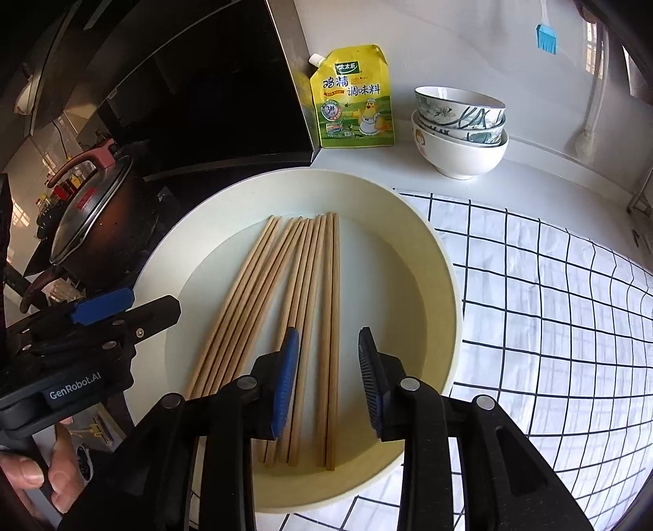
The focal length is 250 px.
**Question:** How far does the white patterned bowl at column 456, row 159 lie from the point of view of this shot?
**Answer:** It's 24.6 centimetres away.

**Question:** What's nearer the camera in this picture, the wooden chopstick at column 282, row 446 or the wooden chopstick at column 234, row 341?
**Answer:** The closer one is the wooden chopstick at column 282, row 446.

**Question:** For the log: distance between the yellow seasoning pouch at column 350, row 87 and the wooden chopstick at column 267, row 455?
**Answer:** approx 46.1 centimetres

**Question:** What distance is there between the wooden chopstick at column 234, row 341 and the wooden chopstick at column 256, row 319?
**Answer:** Straight line: 2.9 centimetres.

